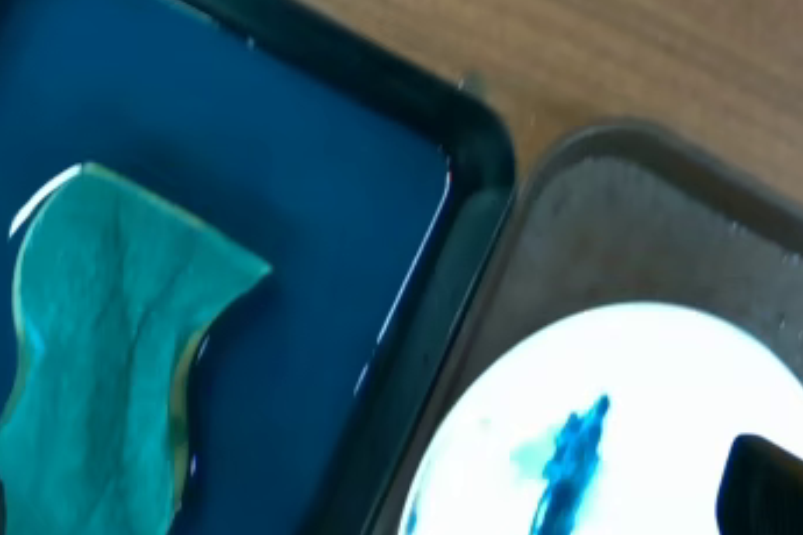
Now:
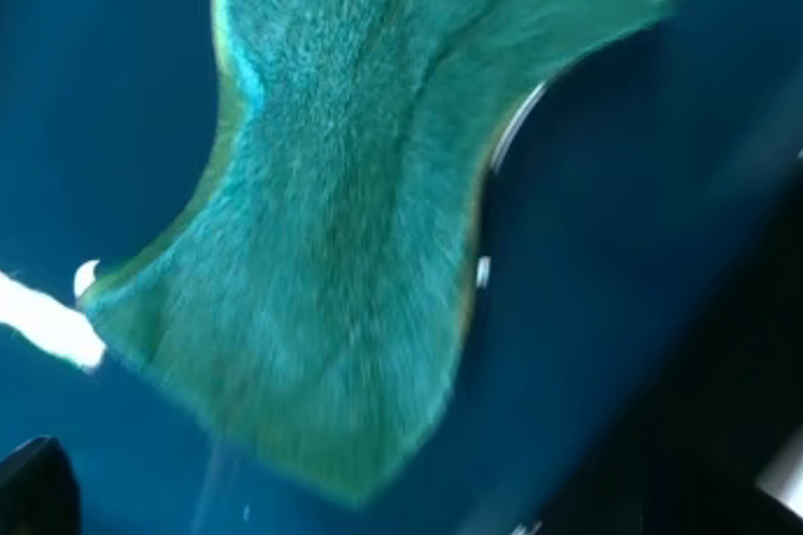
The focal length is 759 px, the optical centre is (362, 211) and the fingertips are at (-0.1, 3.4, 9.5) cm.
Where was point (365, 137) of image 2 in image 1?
[105, 365]
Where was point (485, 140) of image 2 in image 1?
[173, 359]
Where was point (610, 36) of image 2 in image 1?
[232, 296]
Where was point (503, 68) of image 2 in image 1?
[178, 318]
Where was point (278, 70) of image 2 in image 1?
[52, 334]
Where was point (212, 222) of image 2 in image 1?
[16, 426]
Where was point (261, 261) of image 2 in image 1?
[47, 446]
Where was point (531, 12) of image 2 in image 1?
[189, 288]
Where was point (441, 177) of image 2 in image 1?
[151, 384]
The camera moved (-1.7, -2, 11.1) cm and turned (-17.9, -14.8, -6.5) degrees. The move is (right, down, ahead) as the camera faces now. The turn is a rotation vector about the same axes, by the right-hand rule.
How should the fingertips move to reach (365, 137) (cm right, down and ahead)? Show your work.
In image 1: (105, 365)
Lens distortion: small
With the camera's turn undone = (105, 365) rotated by (17.9, 14.8, 6.5) degrees = (311, 105)
Shift in x = 311 − 365 = -54 px
Pixels from centre = 311 − 362 = -51 px
Depth = (focal length × move right − pixels from centre × move ahead) / shift = (759 × (-1.7) − (-51) × 11.1) / (-54) = (-1290.3 − (-566.1)) / (-54) = -724.2 / (-54) = 13.4 cm
Right of the camera = (x − centre x) × depth / focal length = (365 − 362) × 13.4 / 759 = 0.1 cm
Down from the camera = (y − centre y) × depth / focal length = (137 − 211) × 13.4 / 759 = -1.3 cm
Offset = (right, down, depth) − fingertips = (0.1, -1.3, 13.4) − (-0.1, 3.4, 9.5) = (0.2, -4.7, 3.9) cm
Between the fingers? no
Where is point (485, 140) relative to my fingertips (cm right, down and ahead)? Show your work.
In image 1: (173, 359)
Lens distortion: small
With the camera's turn undone = (173, 359) rotated by (17.9, 14.8, 6.5) degrees = (373, 107)
Shift in x = 373 − 485 = -112 px
Pixels from centre = 373 − 362 = 11 px
Depth = (focal length × move right − pixels from centre × move ahead) / shift = (759 × (-1.7) − 11 × 11.1) / (-112) = (-1290.3 − 122.1) / (-112) = -1412.4 / (-112) = 12.6 cm
Right of the camera = (x − centre x) × depth / focal length = (485 − 362) × 12.6 / 759 = 2.0 cm
Down from the camera = (y − centre y) × depth / focal length = (140 − 211) × 12.6 / 759 = -1.2 cm
Offset = (right, down, depth) − fingertips = (2.0, -1.2, 12.6) − (-0.1, 3.4, 9.5) = (2.1, -4.6, 3.1) cm
Between the fingers? no
